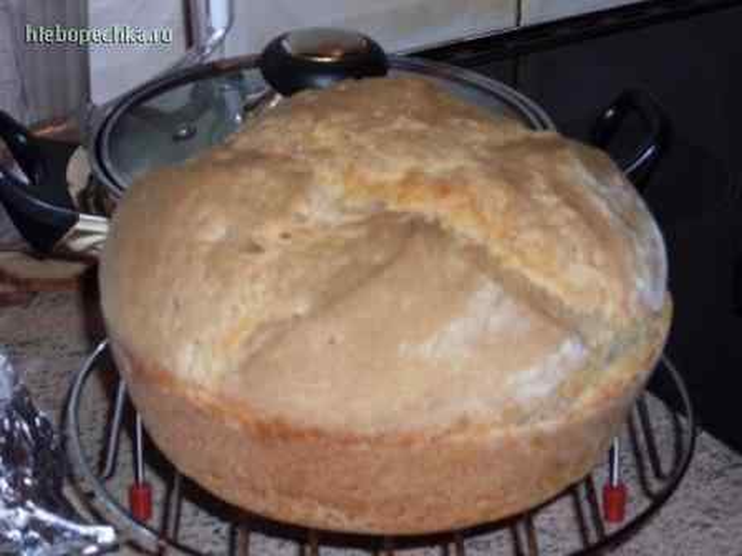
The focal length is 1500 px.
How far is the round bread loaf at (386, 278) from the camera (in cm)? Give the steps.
Endpoints: (100, 306), (673, 306)
Real size ≈ 21.9 cm
Size in the image = 673 - 100 = 573 px
Depth = focal length * real size / size in the image = 1500 * 21.9 / 573 = 57.3 cm
